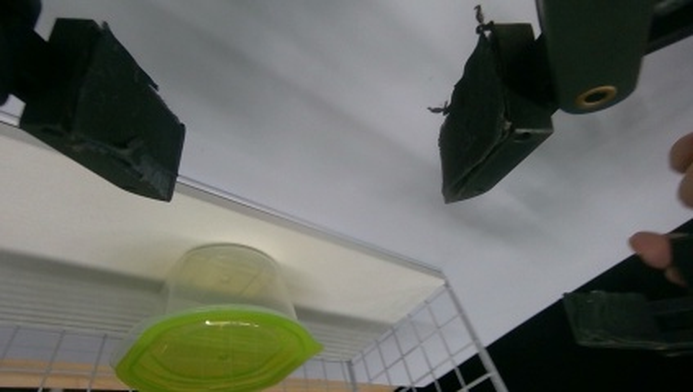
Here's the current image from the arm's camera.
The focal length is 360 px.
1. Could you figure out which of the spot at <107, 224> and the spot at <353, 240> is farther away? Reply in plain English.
The spot at <353, 240>, I'd say.
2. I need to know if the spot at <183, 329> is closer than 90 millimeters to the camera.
No
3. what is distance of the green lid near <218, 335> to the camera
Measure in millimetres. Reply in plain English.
It's about 194 millimeters away.
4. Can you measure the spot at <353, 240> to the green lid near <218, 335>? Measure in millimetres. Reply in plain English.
Approximately 120 millimeters.
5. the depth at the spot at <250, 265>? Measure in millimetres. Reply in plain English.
222 millimeters from the camera.
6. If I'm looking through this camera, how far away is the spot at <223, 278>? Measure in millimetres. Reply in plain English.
I'd estimate 203 millimeters.
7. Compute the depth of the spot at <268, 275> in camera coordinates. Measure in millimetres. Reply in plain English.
226 millimeters or so.
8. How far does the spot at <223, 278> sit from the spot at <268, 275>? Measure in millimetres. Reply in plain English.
I get 31 millimeters.
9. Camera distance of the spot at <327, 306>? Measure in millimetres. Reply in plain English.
About 309 millimeters from the camera.
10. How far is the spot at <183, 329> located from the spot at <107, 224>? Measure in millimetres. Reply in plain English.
They're about 77 millimeters apart.
